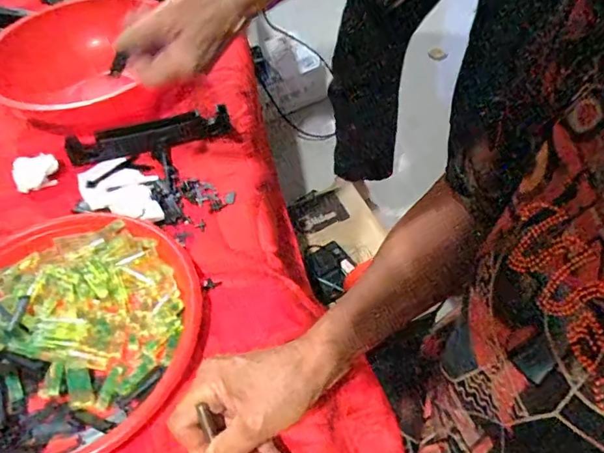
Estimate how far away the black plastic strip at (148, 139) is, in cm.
61.1
